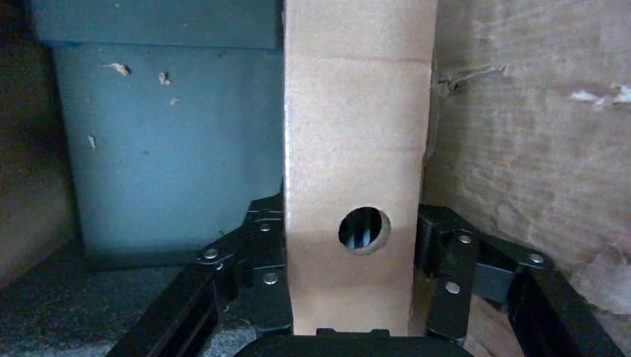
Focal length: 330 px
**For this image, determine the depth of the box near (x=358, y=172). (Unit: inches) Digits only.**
4.8

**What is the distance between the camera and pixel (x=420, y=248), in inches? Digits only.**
5.1

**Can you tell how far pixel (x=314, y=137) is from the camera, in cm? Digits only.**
11.7

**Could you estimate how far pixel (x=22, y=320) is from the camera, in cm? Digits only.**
20.1

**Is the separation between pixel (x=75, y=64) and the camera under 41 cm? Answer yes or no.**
yes

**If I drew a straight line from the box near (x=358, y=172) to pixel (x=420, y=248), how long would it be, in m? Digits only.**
0.040

